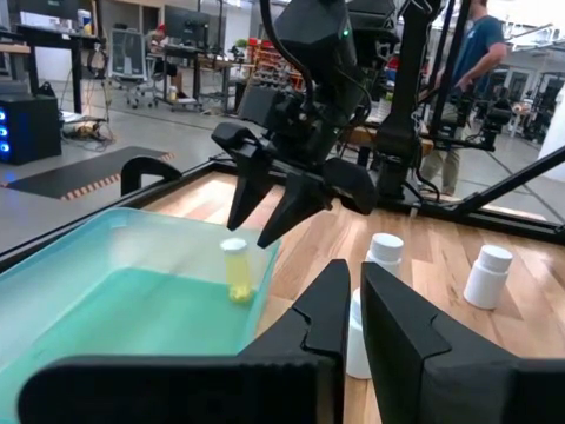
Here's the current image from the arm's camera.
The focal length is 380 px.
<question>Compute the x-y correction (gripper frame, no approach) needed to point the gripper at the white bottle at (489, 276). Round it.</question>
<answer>Right: 0.19 m, then down: 0.17 m.</answer>
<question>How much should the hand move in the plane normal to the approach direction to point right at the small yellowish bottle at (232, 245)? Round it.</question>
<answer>Left: 0.10 m, then down: 0.10 m.</answer>
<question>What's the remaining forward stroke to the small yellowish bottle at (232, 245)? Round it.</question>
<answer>~0.25 m.</answer>
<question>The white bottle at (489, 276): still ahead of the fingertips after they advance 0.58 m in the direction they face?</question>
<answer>No.</answer>
